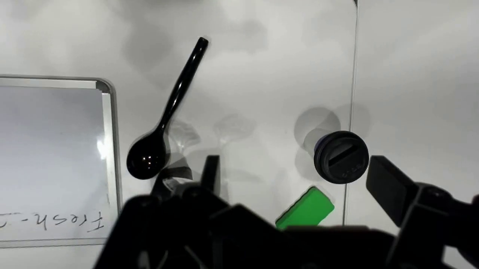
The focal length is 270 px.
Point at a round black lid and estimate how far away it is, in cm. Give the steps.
Location: (341, 154)
Edge pixels: (341, 130), (341, 183)
Span in pixels = 183 - 130 = 53 px
Actual span ≈ 7.5 cm
Distance = focal length × actual span / span in pixels = 270 × 7.5 / 53 = 38.2 cm
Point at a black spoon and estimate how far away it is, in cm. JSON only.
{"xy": [147, 154], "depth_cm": 43.4}
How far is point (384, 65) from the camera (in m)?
0.47
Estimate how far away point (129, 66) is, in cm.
42.2
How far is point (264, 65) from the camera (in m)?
0.45
